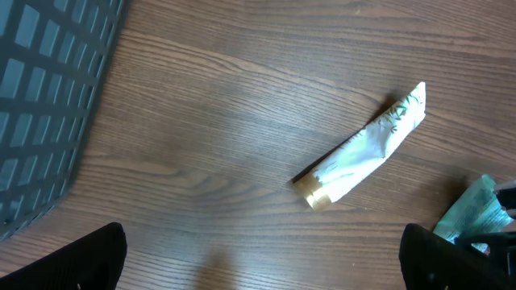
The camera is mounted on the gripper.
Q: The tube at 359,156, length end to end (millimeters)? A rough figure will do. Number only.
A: 201
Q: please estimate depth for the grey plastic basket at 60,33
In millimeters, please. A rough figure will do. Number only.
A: 214
